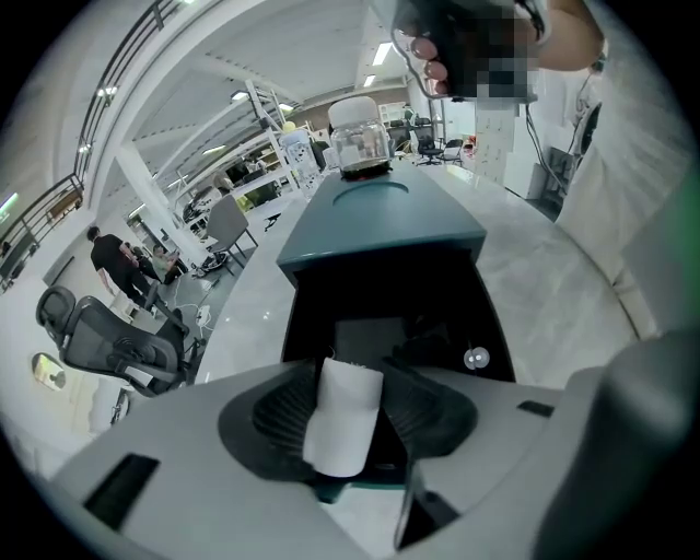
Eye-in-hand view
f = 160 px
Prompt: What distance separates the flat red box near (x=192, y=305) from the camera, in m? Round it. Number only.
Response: not in this picture

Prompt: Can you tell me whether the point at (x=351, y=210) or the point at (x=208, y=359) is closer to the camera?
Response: point at (x=351, y=210)

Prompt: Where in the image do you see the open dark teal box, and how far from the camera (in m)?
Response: (x=377, y=224), 0.12 m

